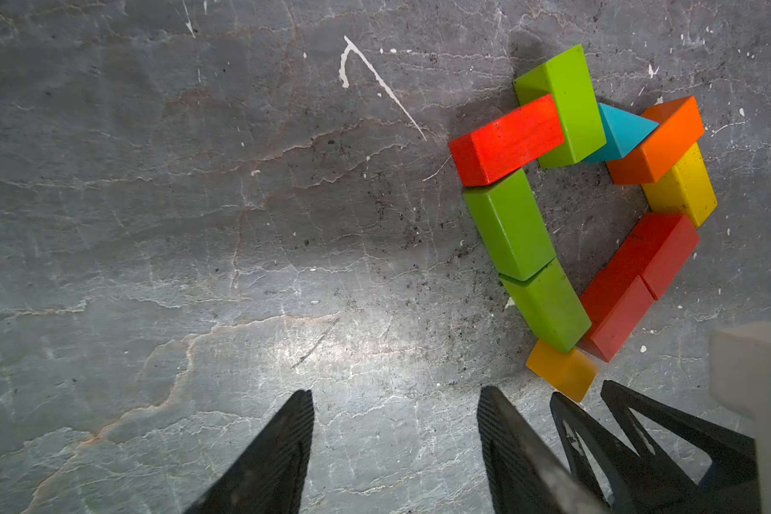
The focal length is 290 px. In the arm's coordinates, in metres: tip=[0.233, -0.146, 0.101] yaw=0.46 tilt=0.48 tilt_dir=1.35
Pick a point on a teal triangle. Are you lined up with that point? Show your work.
Teal triangle: at (626, 127)
Where the gripper would land: (351, 319)
Offset right in the image ≈ 0.178 m
Offset up in the image ≈ 0.114 m
Image right, in the arm's axes = (cos(yaw), sin(yaw)) = (cos(0.46), sin(0.46)) = (0.896, 0.444)
Image up, in the arm's axes = (-sin(yaw), cos(yaw)) = (-0.444, 0.896)
Move = offset right × image right + offset up × image up = 0.178 × (0.896, 0.444) + 0.114 × (-0.444, 0.896) = (0.109, 0.181) m
Goal = tip + move = (0.233, -0.146) + (0.109, 0.181) = (0.342, 0.035) m
Length of the move = √(0.109² + 0.181²) = 0.211 m
Lined up (within 0.02 m)? 0.211 ≥ 0.02, so no
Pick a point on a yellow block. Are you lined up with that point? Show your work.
Yellow block: at (683, 189)
Where the gripper would land: (351, 319)
Offset right in the image ≈ 0.247 m
Offset up in the image ≈ 0.076 m
Image right, in the arm's axes = (cos(yaw), sin(yaw)) = (cos(0.46), sin(0.46)) = (0.896, 0.444)
Image up, in the arm's axes = (-sin(yaw), cos(yaw)) = (-0.444, 0.896)
Move = offset right × image right + offset up × image up = 0.247 × (0.896, 0.444) + 0.076 × (-0.444, 0.896) = (0.188, 0.178) m
Goal = tip + move = (0.233, -0.146) + (0.188, 0.178) = (0.421, 0.032) m
Length of the move = √(0.188² + 0.178²) = 0.259 m
Lined up (within 0.02 m)? 0.259 ≥ 0.02, so no
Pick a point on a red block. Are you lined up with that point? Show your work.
Red block: at (500, 147)
Where the gripper would land: (351, 319)
Offset right in the image ≈ 0.082 m
Offset up in the image ≈ 0.096 m
Image right, in the arm's axes = (cos(yaw), sin(yaw)) = (cos(0.46), sin(0.46)) = (0.896, 0.444)
Image up, in the arm's axes = (-sin(yaw), cos(yaw)) = (-0.444, 0.896)
Move = offset right × image right + offset up × image up = 0.082 × (0.896, 0.444) + 0.096 × (-0.444, 0.896) = (0.031, 0.122) m
Goal = tip + move = (0.233, -0.146) + (0.031, 0.122) = (0.264, -0.024) m
Length of the move = √(0.031² + 0.122²) = 0.126 m
Lined up (within 0.02 m)? 0.126 ≥ 0.02, so no
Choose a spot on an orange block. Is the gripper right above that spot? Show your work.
Orange block: at (649, 161)
Where the gripper would land: (351, 319)
Offset right in the image ≈ 0.204 m
Offset up in the image ≈ 0.094 m
Image right, in the arm's axes = (cos(yaw), sin(yaw)) = (cos(0.46), sin(0.46)) = (0.896, 0.444)
Image up, in the arm's axes = (-sin(yaw), cos(yaw)) = (-0.444, 0.896)
Move = offset right × image right + offset up × image up = 0.204 × (0.896, 0.444) + 0.094 × (-0.444, 0.896) = (0.141, 0.175) m
Goal = tip + move = (0.233, -0.146) + (0.141, 0.175) = (0.374, 0.029) m
Length of the move = √(0.141² + 0.175²) = 0.225 m
Lined up (within 0.02 m)? 0.225 ≥ 0.02, so no
